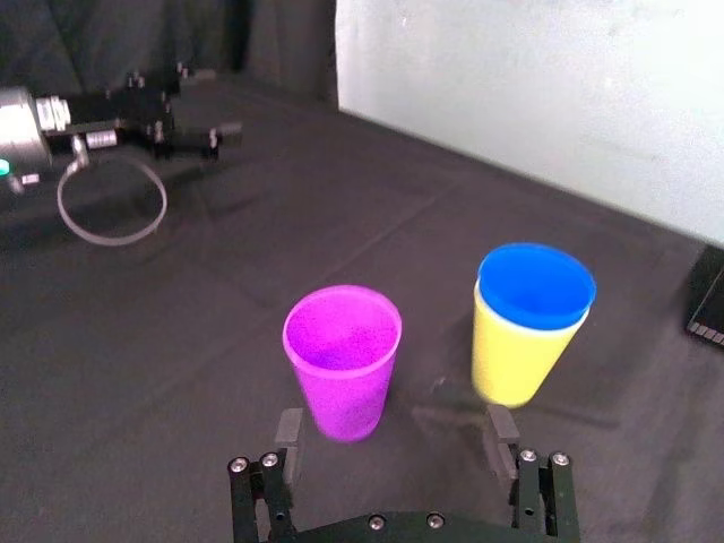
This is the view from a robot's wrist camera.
(1) How far does the camera sit from the purple cup located at (343, 360)?
Solution: About 30 cm from the camera.
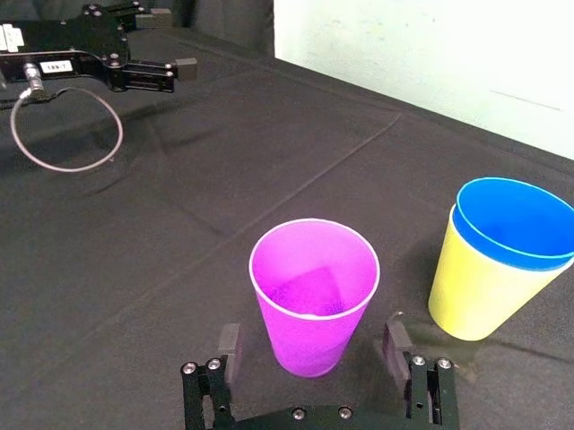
(2) How far does the camera sit from the spot at pixel (11, 171)?
Solution: About 36 cm from the camera.
